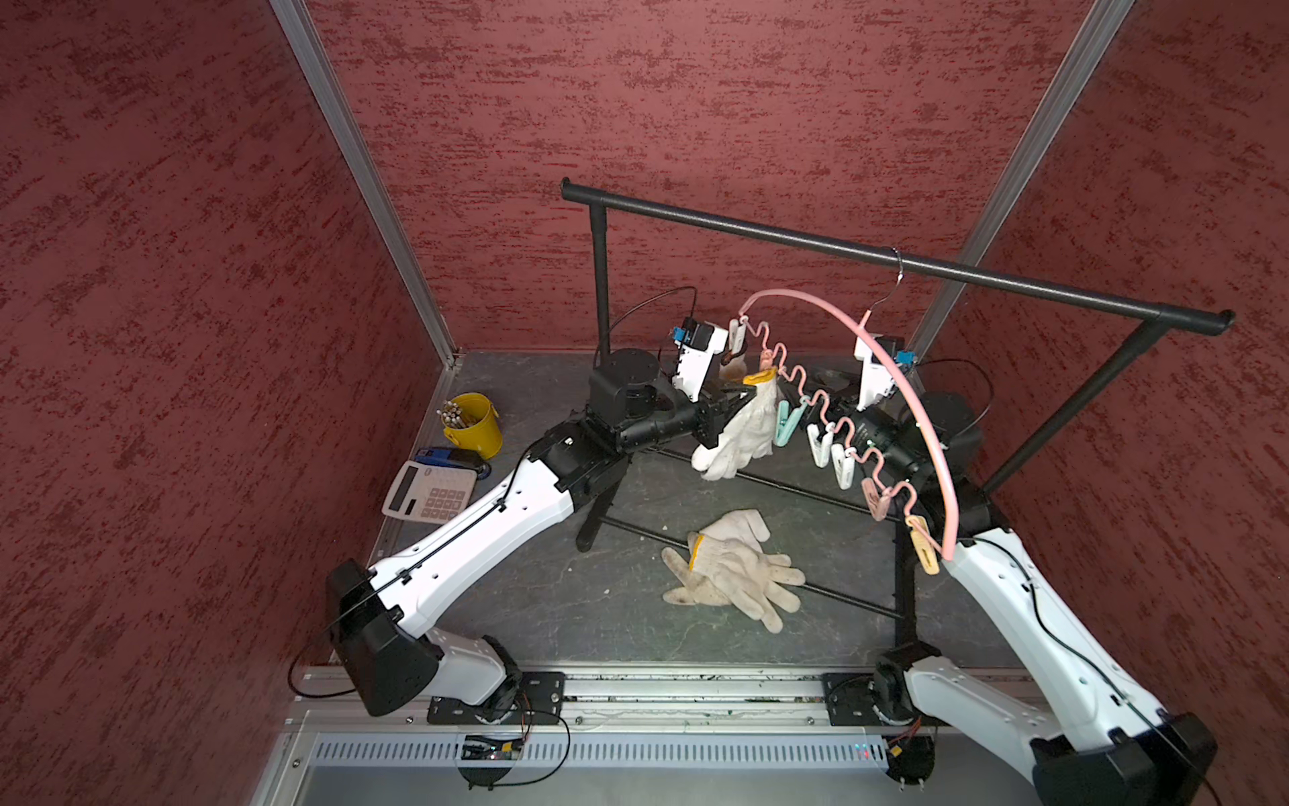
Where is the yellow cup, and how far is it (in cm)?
(468, 420), 94.4 cm
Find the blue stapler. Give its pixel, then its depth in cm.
(458, 458), 97.7 cm
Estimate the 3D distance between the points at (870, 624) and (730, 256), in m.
0.750
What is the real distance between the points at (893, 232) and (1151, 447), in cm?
56.3
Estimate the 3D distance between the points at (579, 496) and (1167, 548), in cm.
77.6
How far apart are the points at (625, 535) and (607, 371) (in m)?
0.520
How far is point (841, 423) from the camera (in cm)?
55.6
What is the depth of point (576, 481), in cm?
48.4
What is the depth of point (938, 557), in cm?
52.0
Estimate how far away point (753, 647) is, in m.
0.808
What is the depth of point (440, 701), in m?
0.747
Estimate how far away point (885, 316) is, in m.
1.185
